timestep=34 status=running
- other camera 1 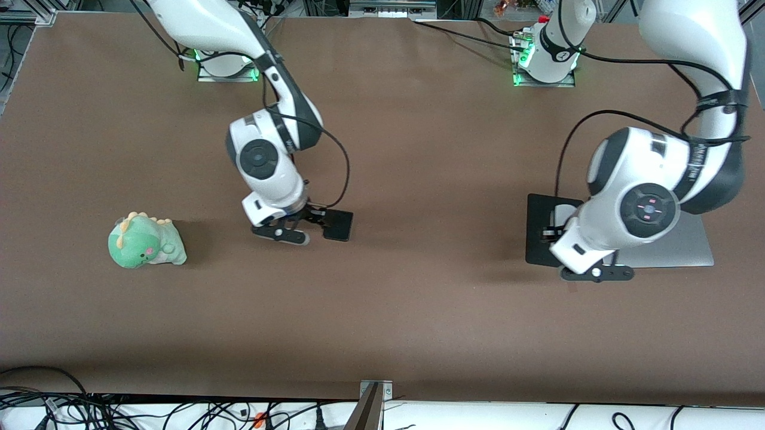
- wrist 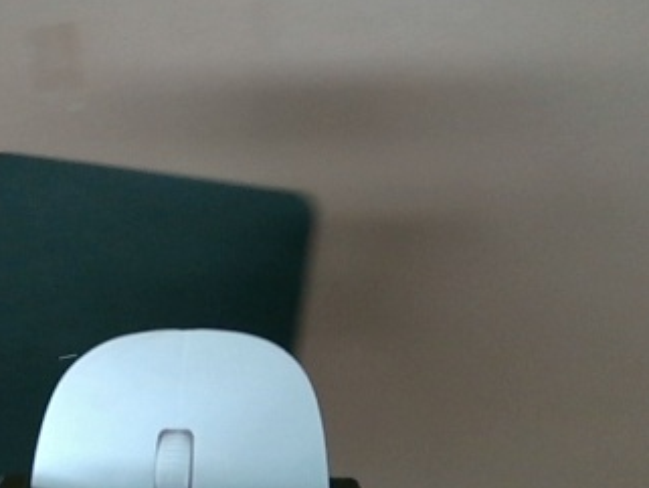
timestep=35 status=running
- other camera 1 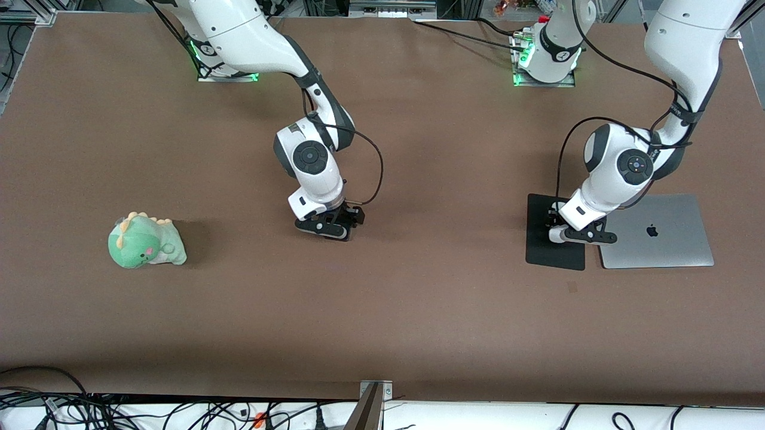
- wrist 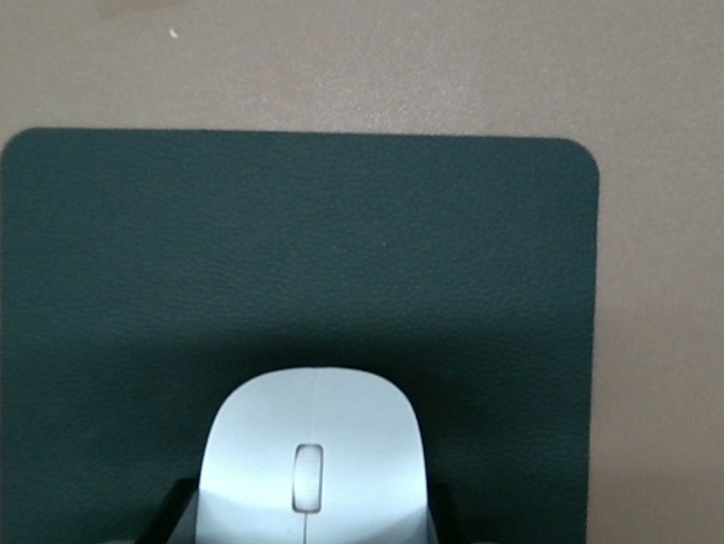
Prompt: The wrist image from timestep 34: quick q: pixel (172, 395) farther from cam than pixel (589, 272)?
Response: No

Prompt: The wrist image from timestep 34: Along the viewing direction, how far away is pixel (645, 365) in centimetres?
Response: Approx. 38.8 centimeters

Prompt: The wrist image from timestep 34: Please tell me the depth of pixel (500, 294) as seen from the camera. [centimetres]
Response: Approx. 37.7 centimeters

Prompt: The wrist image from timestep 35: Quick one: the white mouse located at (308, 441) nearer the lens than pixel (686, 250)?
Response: Yes

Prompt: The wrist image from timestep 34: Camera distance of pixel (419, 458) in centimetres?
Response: Approx. 40.3 centimeters

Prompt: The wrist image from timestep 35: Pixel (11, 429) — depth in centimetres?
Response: Approx. 15.7 centimeters

